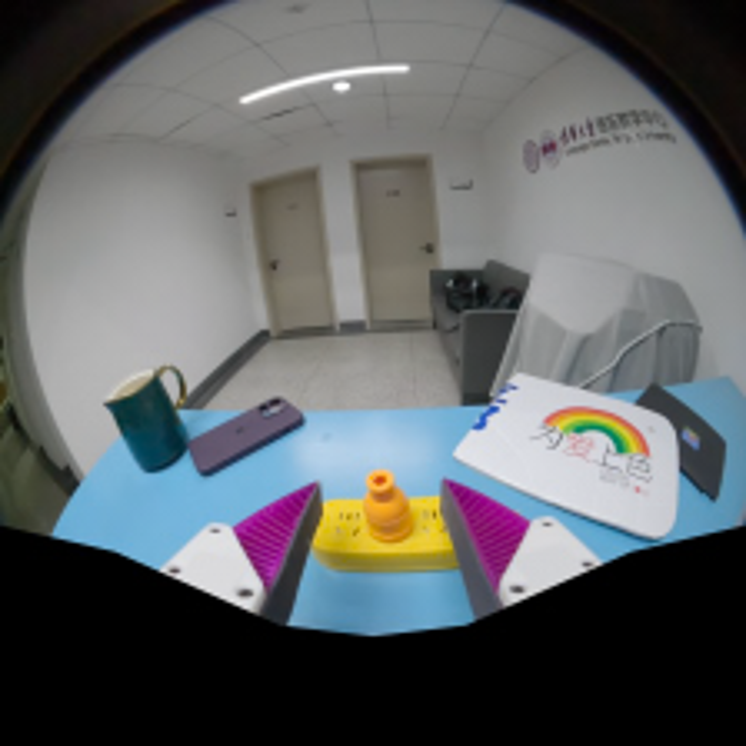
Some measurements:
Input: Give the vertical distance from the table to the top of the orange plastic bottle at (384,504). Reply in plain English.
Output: Measured up from the table, the highest point of the orange plastic bottle at (384,504) is at 88 millimeters.
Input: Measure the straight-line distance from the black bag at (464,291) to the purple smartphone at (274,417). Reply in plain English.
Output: The straight-line distance between the black bag at (464,291) and the purple smartphone at (274,417) is 2261 millimeters.
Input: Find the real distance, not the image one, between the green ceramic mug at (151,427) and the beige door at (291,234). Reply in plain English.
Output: The green ceramic mug at (151,427) and the beige door at (291,234) sit about 3487 millimeters from each other.
